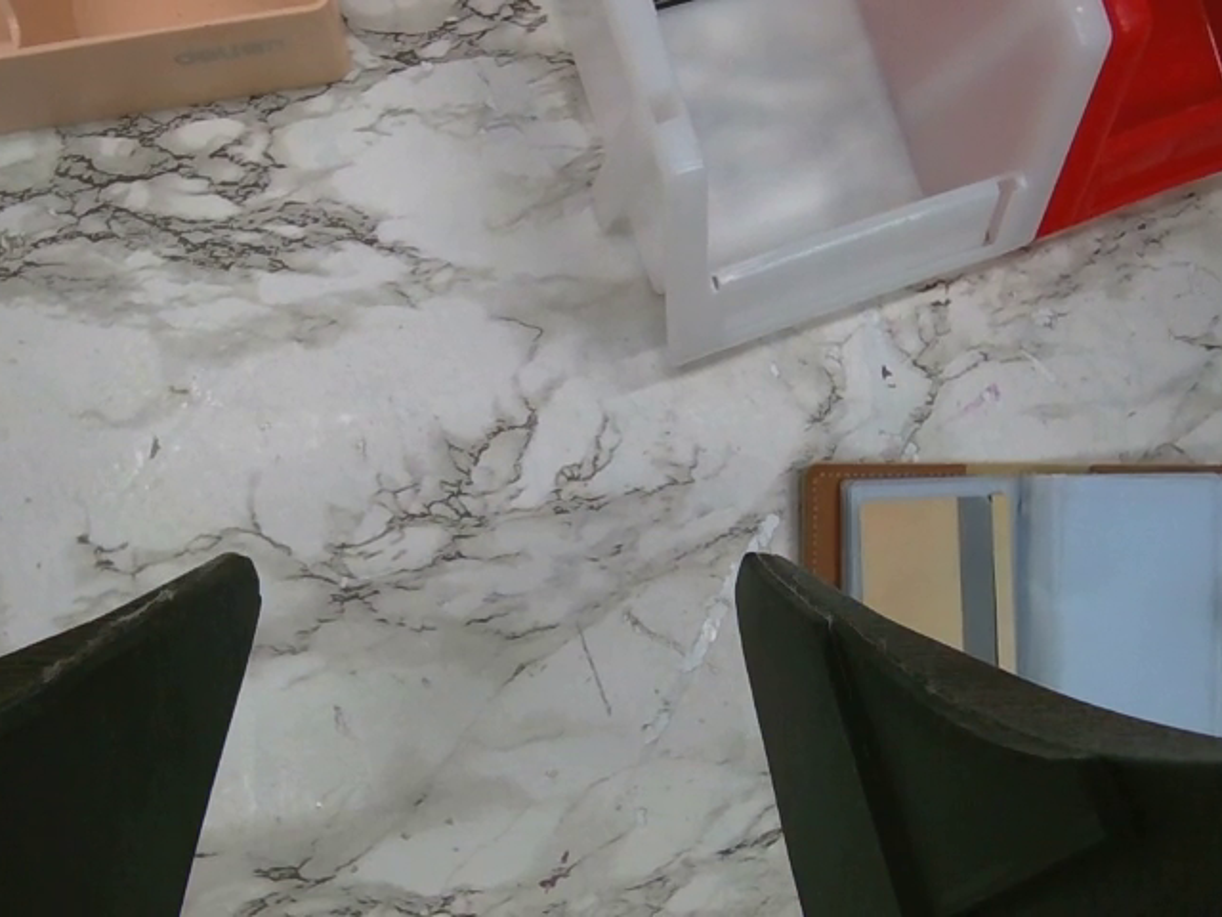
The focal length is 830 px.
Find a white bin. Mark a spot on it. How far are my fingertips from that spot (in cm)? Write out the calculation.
Where the fingertips would meet: at (500, 573), depth ≈ 14.9 cm
White bin: at (839, 132), depth ≈ 27.6 cm
Forward = object depth − fingertip depth = 27.6 − 14.9 = 12.7 cm
Right of the fingertips ≈ 10.7 cm
Down from the fingertips ≈ -13.1 cm
Distance = √(forward² + right² + down²) = √(12.7² + 10.7² + (-13.1)²) = 21.2 cm
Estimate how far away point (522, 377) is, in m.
0.27
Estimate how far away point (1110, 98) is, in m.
0.22
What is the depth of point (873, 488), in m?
0.27
